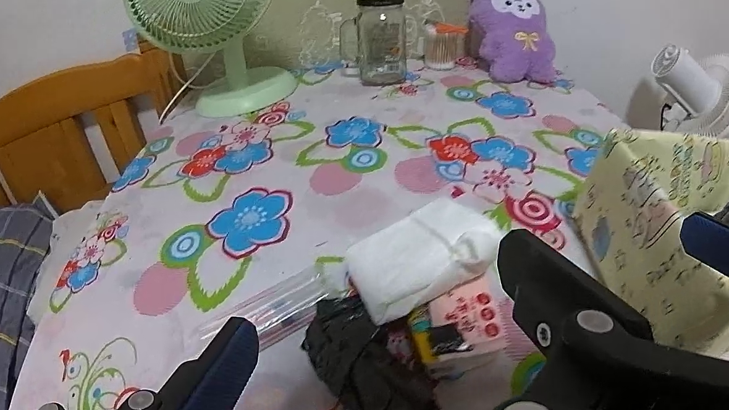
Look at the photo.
(1) how long the white folded soft pack in real life
Roughly is fine.
Solution: 3 in.
(2) What's the distance between the pale yellow patterned box @ (650, 227) and the white folded soft pack @ (422, 264)? Roughly is fine.
Solution: 6 in.
(3) How far does the pale yellow patterned box lie from the point of view of this shot? Roughly is fine.
Solution: 8 in.
(4) what's the real distance the crumpled black bag @ (379, 370) to the flowered tablecloth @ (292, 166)
Roughly is fine.
Solution: 11 in.
